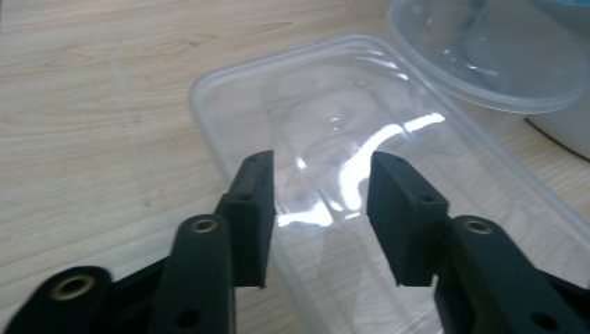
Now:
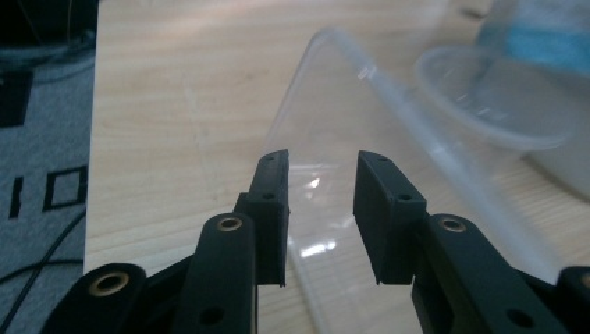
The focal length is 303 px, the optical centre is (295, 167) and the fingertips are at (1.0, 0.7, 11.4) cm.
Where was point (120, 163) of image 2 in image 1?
[26, 169]
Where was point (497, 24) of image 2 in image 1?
out of view
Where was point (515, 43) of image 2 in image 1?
out of view
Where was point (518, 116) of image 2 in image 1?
[517, 69]
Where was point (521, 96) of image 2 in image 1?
[519, 44]
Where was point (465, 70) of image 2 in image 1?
[452, 14]
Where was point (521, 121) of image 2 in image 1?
[519, 76]
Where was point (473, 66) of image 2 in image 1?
[462, 8]
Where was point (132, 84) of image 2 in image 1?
[45, 65]
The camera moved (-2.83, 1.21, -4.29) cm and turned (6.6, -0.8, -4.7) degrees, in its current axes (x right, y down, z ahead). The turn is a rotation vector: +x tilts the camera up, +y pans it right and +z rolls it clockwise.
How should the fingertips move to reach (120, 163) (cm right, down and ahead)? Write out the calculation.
In image 1: (26, 169)
Lens distortion: small
With the camera's turn undone = (26, 169) rotated by (-6.6, 0.8, 4.7) degrees = (32, 182)
Parallax in x = 32 - 120 = -88 px
Pixels from centre = 32 - 295 = -263 px
Depth = (focal length · move right - pixels from centre · move ahead) / parallax = (303 · (-2.83) - (-263) · (-4.29)) / (-88) = (-857.49 - 1128.27) / (-88) = -1985.76 / (-88) = 22.6 cm
Right of the camera = (x - centre x) · depth / focal length = (120 - 295) · 22.6 / 303 = -13.1 cm
Down from the camera = (y - centre y) · depth / focal length = (163 - 167) · 22.6 / 303 = -0.3 cm
Offset = (right, down, depth) - fingertips = (-13.1, -0.3, 22.6) - (1.0, 0.7, 11.4) = (-14.1, -1.0, 11.2) cm
Between the fingers? no
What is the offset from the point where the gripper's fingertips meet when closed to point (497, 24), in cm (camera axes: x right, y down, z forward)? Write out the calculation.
In image 1: out of view, so can't triangulate
Estimated depth ≈ 26.0 cm
Right of the camera ≈ 17.6 cm
Down from the camera ≈ -12.4 cm
Offset = (right, down, depth) - fingertips = (17.6, -12.4, 26.0) - (1.0, 0.7, 11.4) = (16.6, -13.1, 14.6) cm
Between the fingers? no
